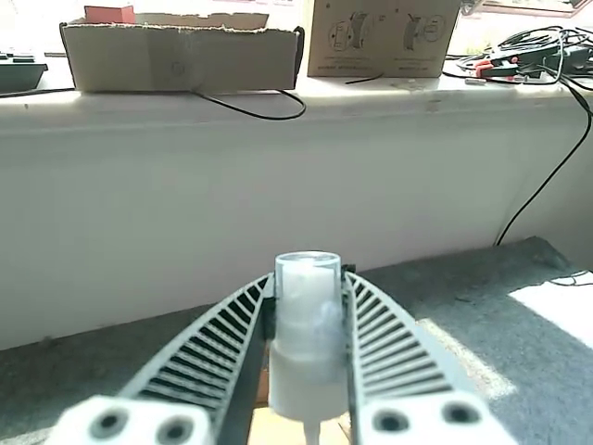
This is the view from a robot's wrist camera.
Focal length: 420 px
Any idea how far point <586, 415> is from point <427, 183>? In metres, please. 0.308m
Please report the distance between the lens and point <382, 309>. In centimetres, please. 11.5cm
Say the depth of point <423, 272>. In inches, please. 24.0in
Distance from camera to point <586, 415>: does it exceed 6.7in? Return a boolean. true
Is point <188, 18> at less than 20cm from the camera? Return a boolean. false
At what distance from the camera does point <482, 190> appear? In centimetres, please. 61.4cm
